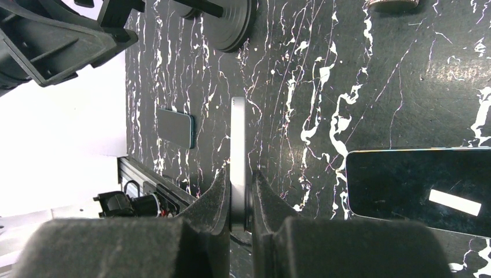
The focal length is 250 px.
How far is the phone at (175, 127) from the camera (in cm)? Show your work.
True size ≈ 7.0 cm
Endpoints: (175, 112), (175, 143)
Apparent size = 143 − 112 = 31 px
Depth = focal length × true size ÷ apparent size = 250 × 7.0 ÷ 31 = 56.5 cm
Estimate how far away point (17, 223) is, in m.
0.45
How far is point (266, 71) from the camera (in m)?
0.36
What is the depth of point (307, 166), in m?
0.32
